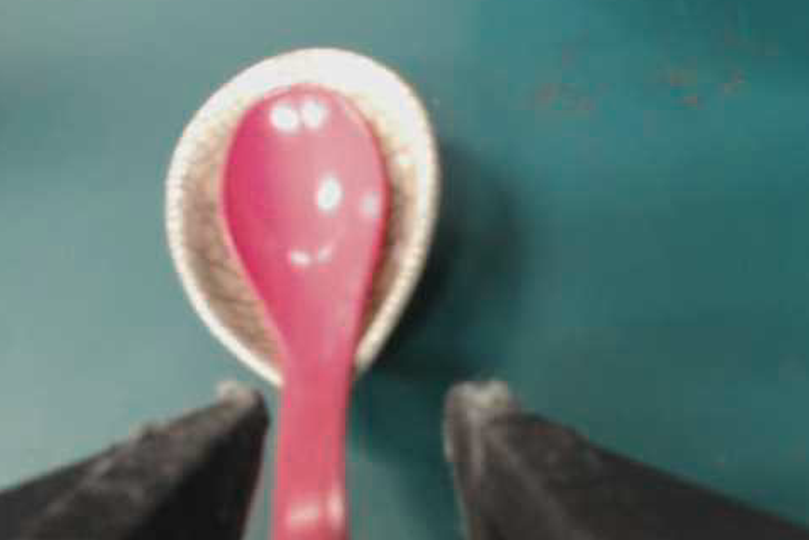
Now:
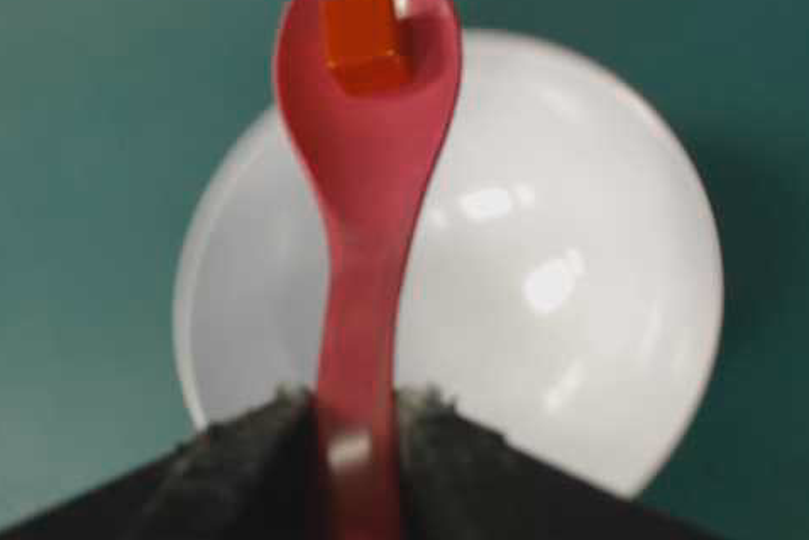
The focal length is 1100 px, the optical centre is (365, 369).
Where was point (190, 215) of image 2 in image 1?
out of view
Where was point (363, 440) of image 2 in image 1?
moved
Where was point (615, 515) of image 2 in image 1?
on the gripper
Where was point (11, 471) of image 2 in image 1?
out of view
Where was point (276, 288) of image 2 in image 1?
out of view
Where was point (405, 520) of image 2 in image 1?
on the gripper
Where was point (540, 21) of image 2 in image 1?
out of view
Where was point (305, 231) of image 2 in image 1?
out of view
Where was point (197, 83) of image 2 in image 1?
out of view
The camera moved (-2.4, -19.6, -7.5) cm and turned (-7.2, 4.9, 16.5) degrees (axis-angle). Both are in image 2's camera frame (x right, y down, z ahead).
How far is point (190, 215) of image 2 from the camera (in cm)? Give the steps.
Match in image 1: out of view, so can't triangulate
Depth ≈ 41.2 cm
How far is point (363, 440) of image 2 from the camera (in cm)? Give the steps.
Match in image 1: it moved, so can't triangulate
Depth ≈ 14.0 cm
